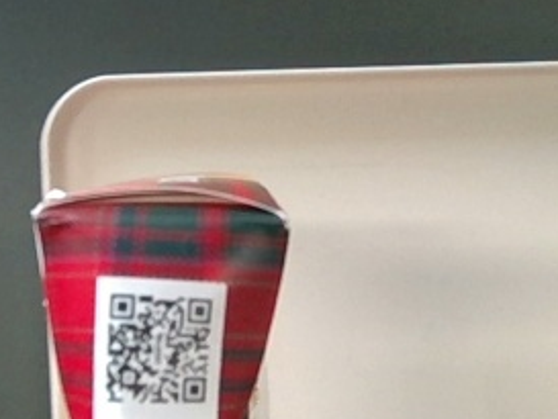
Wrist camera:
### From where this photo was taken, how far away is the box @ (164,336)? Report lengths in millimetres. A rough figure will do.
120 mm

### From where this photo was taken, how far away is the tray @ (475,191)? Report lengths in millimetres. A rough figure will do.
416 mm

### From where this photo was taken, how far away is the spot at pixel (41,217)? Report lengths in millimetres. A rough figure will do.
124 mm

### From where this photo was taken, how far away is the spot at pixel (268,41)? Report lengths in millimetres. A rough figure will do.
399 mm

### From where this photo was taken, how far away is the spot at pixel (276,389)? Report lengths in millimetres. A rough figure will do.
405 mm

